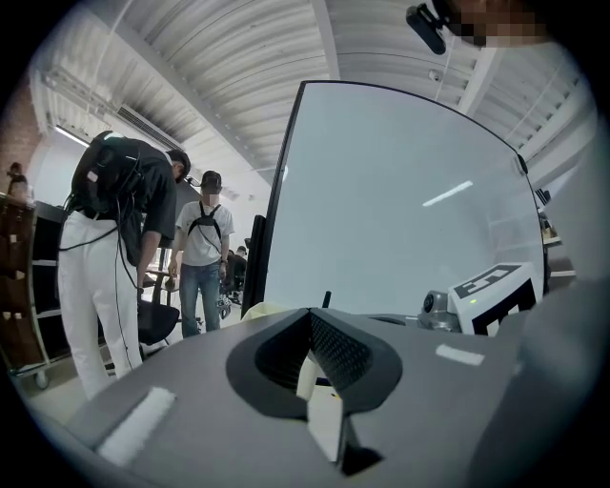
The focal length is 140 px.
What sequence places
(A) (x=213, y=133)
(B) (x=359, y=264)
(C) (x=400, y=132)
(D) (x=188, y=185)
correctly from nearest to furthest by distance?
(B) (x=359, y=264)
(C) (x=400, y=132)
(D) (x=188, y=185)
(A) (x=213, y=133)

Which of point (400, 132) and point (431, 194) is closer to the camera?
point (431, 194)

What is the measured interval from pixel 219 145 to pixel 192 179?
4.208 ft

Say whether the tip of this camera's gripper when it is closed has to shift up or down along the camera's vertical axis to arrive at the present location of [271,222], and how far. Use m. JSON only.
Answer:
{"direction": "up", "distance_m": 0.093}

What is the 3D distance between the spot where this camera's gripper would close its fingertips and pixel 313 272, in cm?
14.8

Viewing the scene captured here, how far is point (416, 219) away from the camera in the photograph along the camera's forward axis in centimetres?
25.1

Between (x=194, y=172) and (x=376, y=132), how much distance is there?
4058 mm

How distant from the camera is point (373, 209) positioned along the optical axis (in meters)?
0.265

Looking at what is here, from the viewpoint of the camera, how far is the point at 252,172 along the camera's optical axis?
2926 millimetres

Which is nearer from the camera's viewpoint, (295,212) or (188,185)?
(295,212)

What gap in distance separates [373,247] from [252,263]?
0.230 metres

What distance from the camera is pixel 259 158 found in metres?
2.498

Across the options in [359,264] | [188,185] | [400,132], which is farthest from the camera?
[188,185]

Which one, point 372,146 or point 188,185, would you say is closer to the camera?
point 372,146

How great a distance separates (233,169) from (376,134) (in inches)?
133.95

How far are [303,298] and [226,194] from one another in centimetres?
457.1

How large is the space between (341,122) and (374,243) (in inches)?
12.96

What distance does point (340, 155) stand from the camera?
294mm

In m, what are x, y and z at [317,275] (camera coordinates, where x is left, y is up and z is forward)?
(-0.022, -0.061, 0.256)

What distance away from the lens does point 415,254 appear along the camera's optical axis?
241mm

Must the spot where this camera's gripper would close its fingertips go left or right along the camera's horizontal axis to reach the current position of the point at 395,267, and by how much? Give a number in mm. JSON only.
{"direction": "right", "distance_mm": 159}

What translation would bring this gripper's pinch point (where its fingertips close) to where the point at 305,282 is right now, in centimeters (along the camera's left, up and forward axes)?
(0.8, -2.0, 14.7)

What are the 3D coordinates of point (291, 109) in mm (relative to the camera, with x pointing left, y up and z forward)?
(184, 1696, 1434)

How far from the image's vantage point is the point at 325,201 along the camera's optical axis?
279 millimetres

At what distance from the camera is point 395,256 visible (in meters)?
0.245

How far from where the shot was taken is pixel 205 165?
263.8cm

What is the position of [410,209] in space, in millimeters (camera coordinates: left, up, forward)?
(-217, 69, 256)
